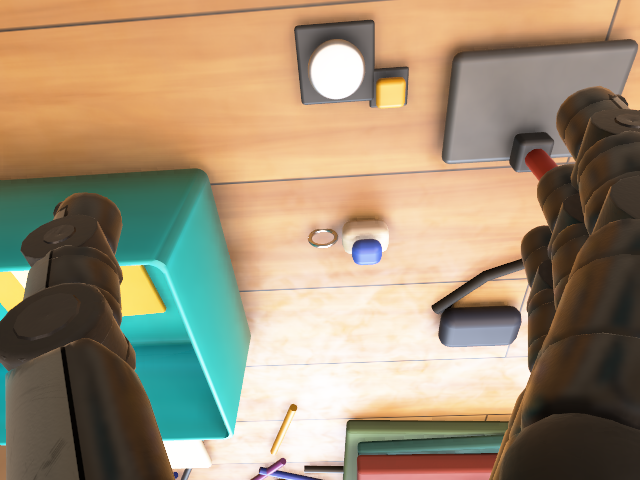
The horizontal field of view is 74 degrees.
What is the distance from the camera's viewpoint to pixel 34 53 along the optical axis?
1.060 feet

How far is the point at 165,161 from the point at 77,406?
338 mm

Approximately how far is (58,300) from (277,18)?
0.278 m

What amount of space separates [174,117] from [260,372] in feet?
1.183

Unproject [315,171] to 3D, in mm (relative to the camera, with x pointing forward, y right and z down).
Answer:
(383, -4, -62)

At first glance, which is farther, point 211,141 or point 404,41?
point 211,141

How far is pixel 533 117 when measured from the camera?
0.328 meters

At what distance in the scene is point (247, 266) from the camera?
455mm

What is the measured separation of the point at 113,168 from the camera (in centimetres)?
38.4

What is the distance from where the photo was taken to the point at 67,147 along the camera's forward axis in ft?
1.218

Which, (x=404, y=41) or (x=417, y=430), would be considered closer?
(x=404, y=41)

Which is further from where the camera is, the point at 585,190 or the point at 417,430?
the point at 417,430

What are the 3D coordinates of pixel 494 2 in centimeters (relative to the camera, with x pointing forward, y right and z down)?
(29.8, 12.3, -16.8)

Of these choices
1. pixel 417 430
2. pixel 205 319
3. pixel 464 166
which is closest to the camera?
pixel 205 319

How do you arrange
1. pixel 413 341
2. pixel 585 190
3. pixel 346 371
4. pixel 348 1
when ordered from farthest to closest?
pixel 346 371
pixel 413 341
pixel 348 1
pixel 585 190

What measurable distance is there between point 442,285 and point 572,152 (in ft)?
1.238

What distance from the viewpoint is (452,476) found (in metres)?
0.605

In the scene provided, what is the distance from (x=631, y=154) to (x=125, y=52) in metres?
0.342

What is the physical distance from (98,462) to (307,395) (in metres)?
0.577

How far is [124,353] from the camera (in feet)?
0.320

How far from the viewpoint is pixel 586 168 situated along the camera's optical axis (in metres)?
0.090

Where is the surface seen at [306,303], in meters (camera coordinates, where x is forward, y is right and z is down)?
(0.489, -0.016, 0.073)

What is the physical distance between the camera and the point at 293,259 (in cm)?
44.8
